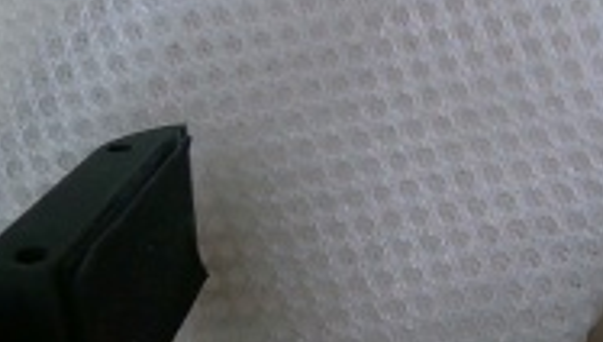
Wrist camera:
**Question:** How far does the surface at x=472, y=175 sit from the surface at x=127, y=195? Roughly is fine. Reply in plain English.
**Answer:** Approximately 2 in.

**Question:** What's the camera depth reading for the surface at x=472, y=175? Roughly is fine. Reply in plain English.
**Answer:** I'd estimate 4 in.

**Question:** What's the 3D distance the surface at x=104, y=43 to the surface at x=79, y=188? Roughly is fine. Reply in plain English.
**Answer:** Just about 2 in.

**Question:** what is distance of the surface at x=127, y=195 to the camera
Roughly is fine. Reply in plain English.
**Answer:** Estimated at 3 in.

